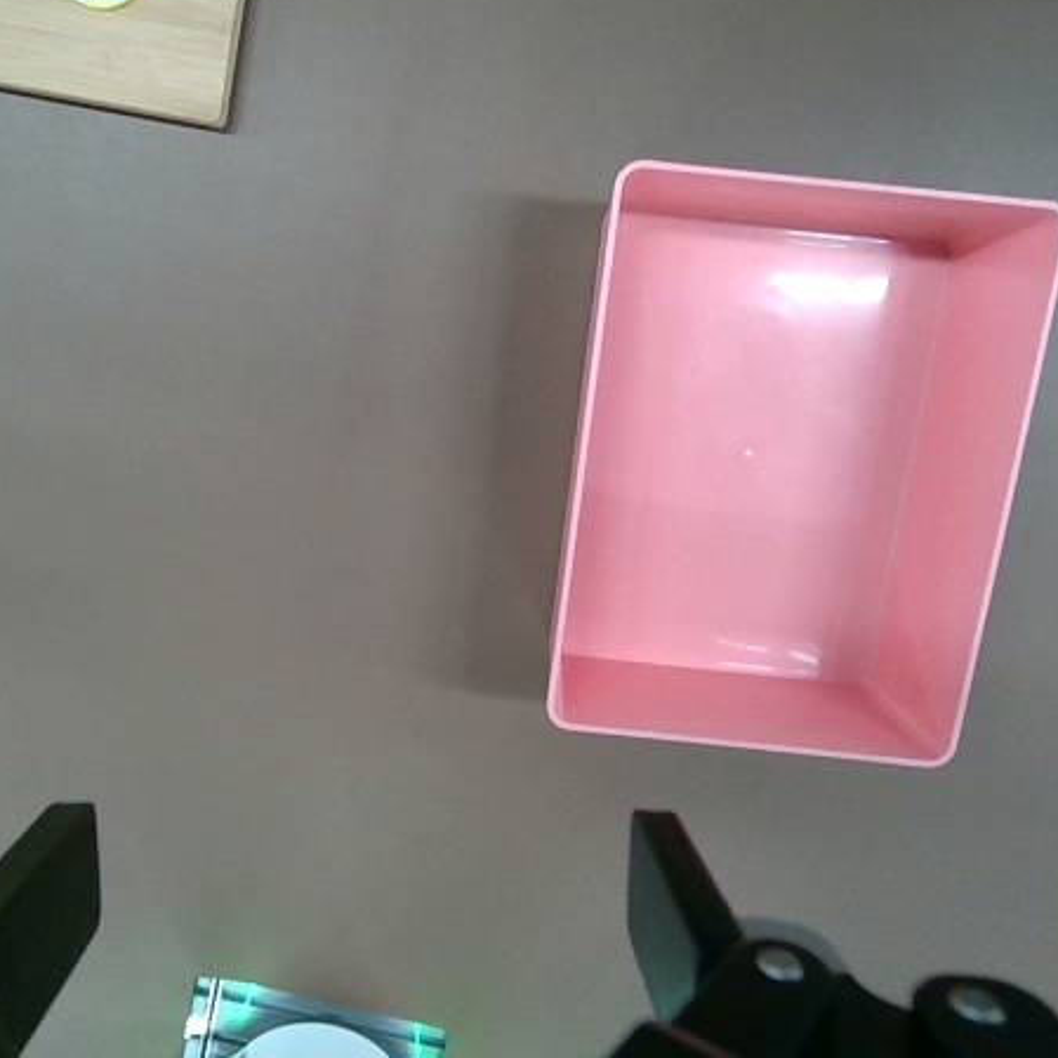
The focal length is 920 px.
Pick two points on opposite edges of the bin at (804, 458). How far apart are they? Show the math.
Actual span: about 32.3 cm
Opposite edges: (771, 751), (842, 183)
Span in the image = sqrt((842 - 771)^2 + (751 - 183)^2) = 572 px
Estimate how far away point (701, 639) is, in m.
0.624
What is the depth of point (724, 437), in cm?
59.8
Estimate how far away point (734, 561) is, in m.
0.613
